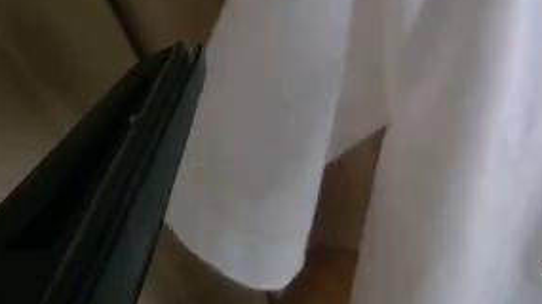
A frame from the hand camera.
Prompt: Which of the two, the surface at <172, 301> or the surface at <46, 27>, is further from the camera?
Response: the surface at <172, 301>

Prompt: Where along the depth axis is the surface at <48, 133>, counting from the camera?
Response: ~0.807m

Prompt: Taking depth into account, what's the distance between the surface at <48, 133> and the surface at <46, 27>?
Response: ~0.153m

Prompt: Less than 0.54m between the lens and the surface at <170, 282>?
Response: no

